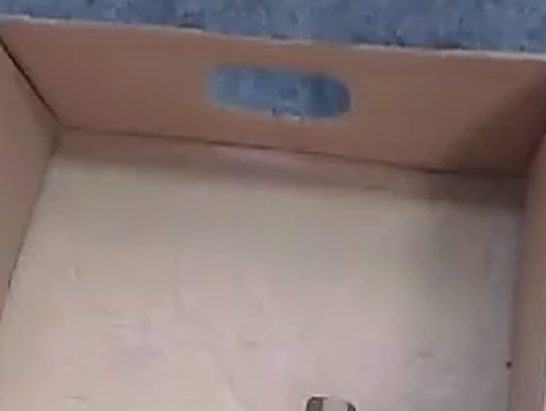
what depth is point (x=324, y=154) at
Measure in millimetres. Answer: 338 mm
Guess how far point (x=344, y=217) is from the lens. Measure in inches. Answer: 12.9 in
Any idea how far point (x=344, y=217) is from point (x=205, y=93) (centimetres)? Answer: 6.5 cm
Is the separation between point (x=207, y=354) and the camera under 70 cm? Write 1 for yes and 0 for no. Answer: 1
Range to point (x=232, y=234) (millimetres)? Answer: 330 mm
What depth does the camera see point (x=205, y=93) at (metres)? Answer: 0.318 m
